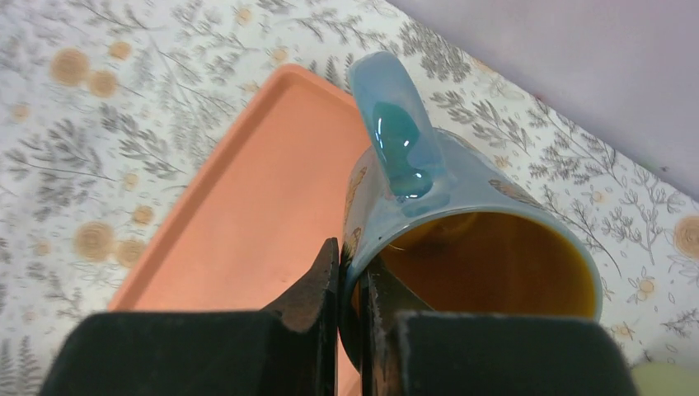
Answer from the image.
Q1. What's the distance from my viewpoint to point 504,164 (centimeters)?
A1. ~34.4cm

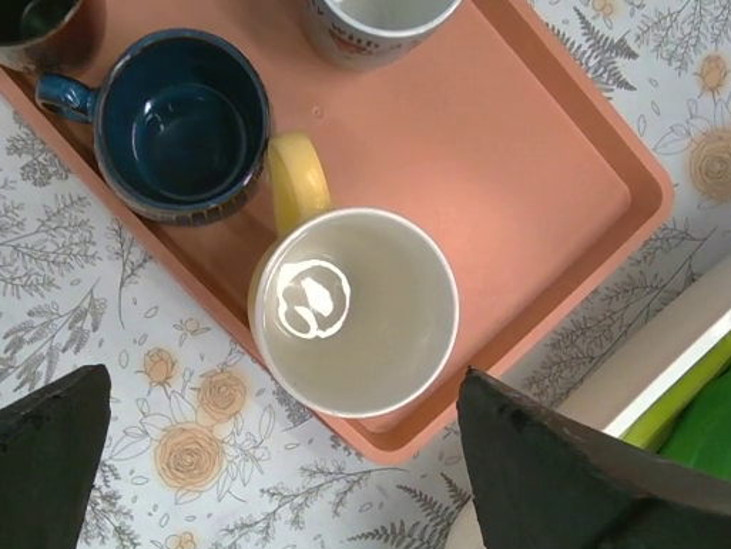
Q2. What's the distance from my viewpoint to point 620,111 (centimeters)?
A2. ~39.3cm

